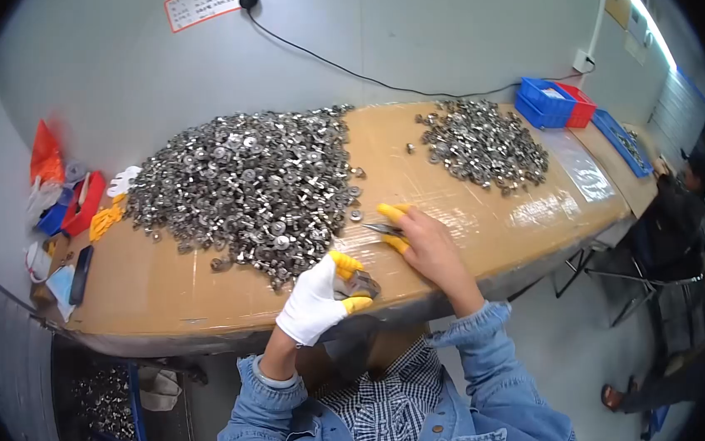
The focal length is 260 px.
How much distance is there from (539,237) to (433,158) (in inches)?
10.56

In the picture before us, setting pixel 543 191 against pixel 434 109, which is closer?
pixel 543 191

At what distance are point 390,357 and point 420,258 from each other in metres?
0.396

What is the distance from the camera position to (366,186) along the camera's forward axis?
1.559 feet

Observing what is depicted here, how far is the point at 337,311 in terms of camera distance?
307 millimetres

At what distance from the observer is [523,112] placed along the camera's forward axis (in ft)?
2.049

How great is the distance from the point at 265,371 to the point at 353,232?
0.841ft

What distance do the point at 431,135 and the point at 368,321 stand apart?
417 mm

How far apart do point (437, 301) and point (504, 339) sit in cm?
13.4

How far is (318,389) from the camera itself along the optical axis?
45.5 cm

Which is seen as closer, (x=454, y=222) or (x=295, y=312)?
(x=295, y=312)

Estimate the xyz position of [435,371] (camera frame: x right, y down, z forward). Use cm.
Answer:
(18.3, 32.4, 46.6)

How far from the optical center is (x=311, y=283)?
30.7cm

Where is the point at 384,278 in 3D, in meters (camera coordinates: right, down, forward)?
(0.048, 0.086, 0.373)

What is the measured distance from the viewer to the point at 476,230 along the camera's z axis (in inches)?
16.18

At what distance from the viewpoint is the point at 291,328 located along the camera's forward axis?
0.949ft

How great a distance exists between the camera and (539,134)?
0.596 metres

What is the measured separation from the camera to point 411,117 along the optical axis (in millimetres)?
605

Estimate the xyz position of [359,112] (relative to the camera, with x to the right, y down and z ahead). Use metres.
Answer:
(0.021, -0.278, 0.621)

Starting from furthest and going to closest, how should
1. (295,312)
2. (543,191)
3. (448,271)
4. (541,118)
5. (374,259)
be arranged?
(541,118)
(543,191)
(374,259)
(448,271)
(295,312)

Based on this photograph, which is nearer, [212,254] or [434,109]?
[212,254]

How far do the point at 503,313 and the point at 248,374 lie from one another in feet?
1.299

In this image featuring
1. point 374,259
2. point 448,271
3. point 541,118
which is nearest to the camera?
point 448,271
